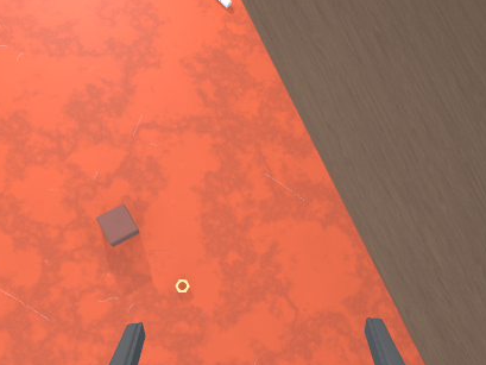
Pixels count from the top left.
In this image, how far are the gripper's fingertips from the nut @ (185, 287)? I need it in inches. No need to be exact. Around 12 in, I'd say.
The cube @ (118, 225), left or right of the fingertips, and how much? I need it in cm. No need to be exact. For the cube @ (118, 225): 13 cm left.
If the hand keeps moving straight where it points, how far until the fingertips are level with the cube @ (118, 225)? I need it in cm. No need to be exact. Looks like 23 cm.
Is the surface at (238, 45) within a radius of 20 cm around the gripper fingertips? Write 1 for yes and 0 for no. 0
